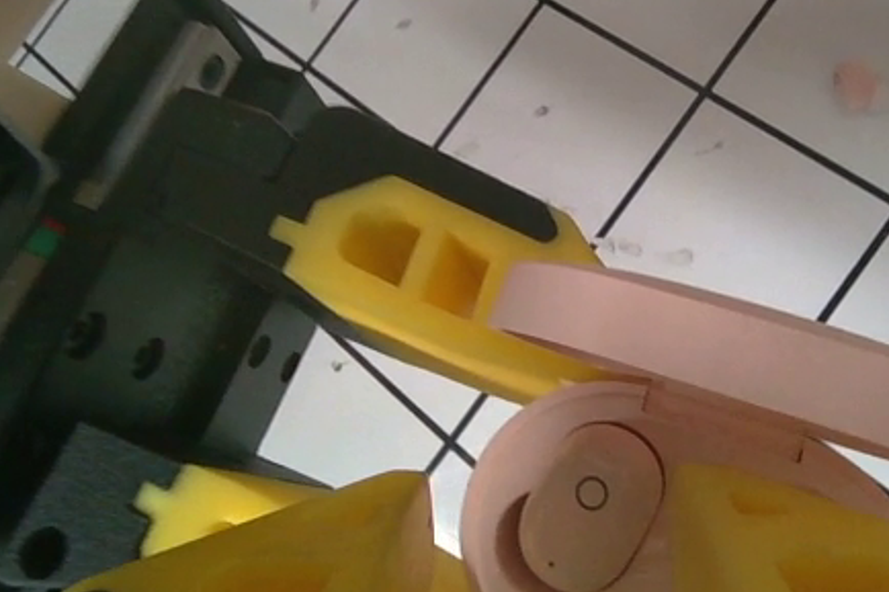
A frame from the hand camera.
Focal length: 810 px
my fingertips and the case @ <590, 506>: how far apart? Estimated at 0.011 m.
